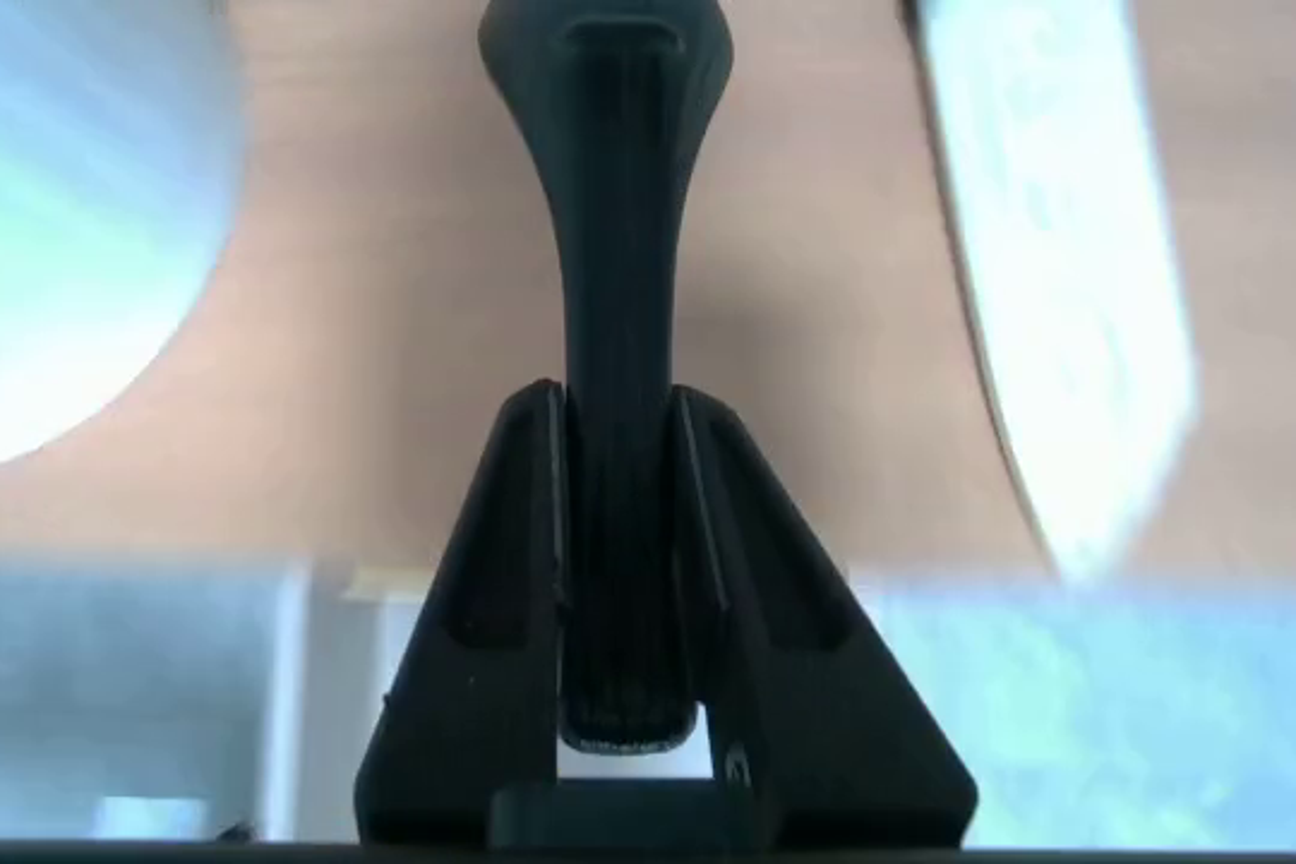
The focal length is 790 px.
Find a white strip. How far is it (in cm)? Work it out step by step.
Pixel: (1054, 286)
Opposite edges: (963, 297), (1175, 253)
Apparent span = √((1175 - 963)² + (297 - 253)²) = 217 px
Actual span ≈ 5.9 cm
Distance from the camera = focal length × actual span / apparent span = 790 × 5.9 / 217 = 21.5 cm
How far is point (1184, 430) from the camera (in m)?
0.196
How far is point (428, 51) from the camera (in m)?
0.250
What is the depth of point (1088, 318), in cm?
19.8
